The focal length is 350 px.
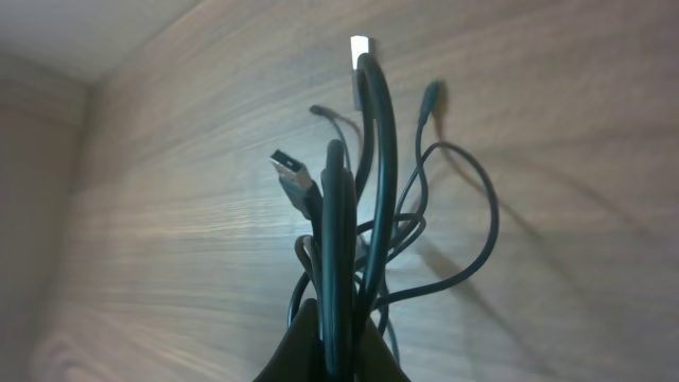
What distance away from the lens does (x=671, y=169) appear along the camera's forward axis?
178mm

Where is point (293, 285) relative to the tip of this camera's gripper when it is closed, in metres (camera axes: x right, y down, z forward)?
(-0.039, 0.053, 0.222)

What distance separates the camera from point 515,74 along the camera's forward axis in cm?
23.6

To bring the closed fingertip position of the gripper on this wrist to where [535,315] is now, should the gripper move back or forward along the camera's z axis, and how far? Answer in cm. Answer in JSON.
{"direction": "forward", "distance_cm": 10.6}

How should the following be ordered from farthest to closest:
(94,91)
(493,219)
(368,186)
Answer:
(94,91), (368,186), (493,219)

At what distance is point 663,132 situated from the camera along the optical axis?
0.600 ft

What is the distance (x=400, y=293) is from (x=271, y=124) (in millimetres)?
231

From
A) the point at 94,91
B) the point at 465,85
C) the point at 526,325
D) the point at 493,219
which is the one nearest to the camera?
the point at 526,325

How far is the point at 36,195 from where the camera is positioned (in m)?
0.733

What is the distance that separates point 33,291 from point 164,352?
0.516m

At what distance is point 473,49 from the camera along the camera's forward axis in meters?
0.258

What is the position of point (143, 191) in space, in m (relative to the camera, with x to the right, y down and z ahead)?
(-0.305, 0.002, 0.543)

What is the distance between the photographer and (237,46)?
1.513 feet

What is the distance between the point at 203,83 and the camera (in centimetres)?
49.7

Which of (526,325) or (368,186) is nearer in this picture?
(526,325)

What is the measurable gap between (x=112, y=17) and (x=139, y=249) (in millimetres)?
423

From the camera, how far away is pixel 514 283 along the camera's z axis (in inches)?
8.31

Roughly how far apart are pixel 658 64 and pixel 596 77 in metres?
0.027

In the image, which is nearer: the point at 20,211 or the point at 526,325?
the point at 526,325

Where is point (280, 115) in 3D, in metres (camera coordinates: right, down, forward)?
(-0.061, -0.082, 0.376)

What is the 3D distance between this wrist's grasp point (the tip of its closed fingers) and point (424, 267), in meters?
0.166

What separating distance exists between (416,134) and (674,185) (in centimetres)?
15.3

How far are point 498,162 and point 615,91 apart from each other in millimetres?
74

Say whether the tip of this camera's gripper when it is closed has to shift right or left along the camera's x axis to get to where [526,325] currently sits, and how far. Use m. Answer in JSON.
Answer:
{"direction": "right", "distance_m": 0.113}

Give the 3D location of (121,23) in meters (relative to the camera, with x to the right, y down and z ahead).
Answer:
(-0.392, -0.304, 0.622)

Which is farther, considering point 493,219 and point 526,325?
point 493,219

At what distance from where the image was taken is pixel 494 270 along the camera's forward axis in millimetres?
219
